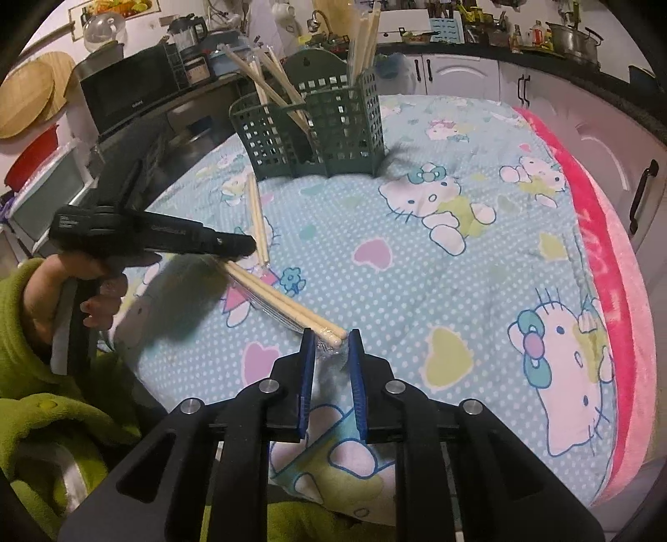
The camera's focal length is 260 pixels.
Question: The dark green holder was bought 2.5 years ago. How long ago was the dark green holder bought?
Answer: It was bought 2.5 years ago.

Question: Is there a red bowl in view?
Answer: Yes, at the left.

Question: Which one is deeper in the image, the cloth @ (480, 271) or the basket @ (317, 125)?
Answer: The basket

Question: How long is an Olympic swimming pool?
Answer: 50 metres

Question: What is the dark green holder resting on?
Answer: The dark green holder is on the blue patterned cloth.

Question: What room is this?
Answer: It is a kitchen with cabinets and a countertop.

